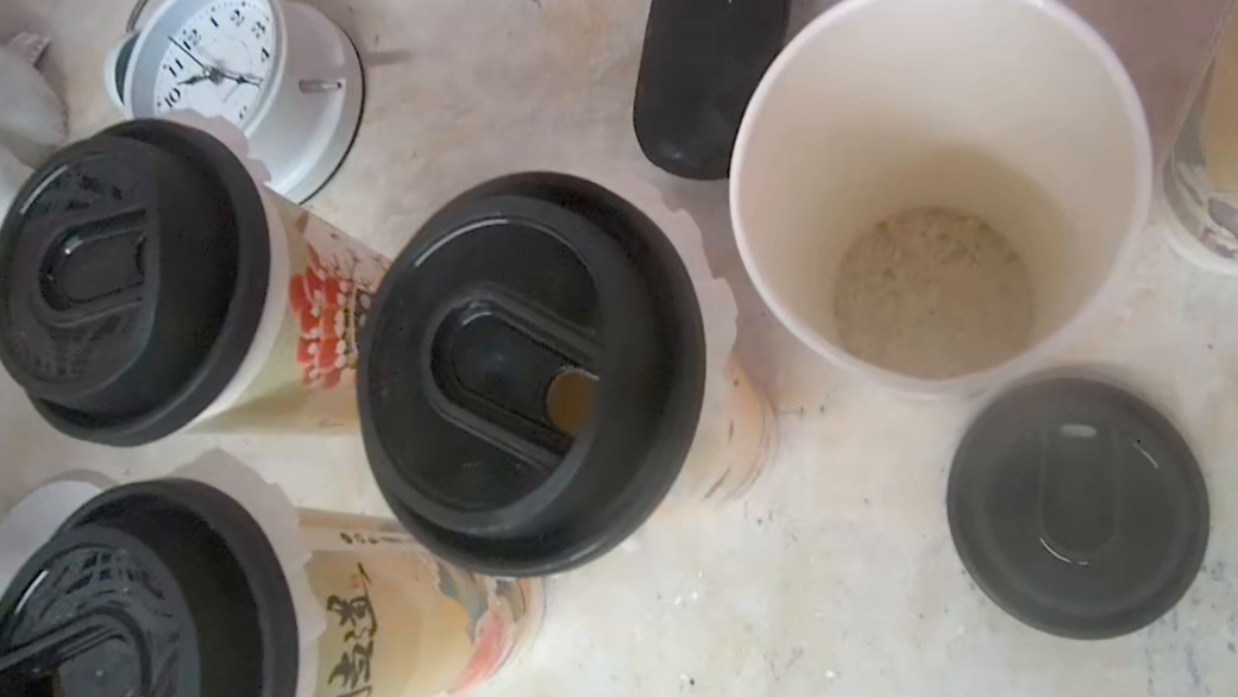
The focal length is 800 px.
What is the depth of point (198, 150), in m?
0.23
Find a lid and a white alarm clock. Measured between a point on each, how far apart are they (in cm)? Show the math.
Lid: pixel (535, 331), depth: about 17.9 cm
White alarm clock: pixel (234, 52), depth: about 42.4 cm
Offset across the image: about 24.8 cm
Depth offset = 42.4 - 17.9 = 24.5 cm
Straight-line distance = sqrt(offset across the image^2 + depth offset^2) = sqrt(24.8^2 + 24.5^2) = 34.9 cm
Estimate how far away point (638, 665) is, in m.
0.35
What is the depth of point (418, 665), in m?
0.27
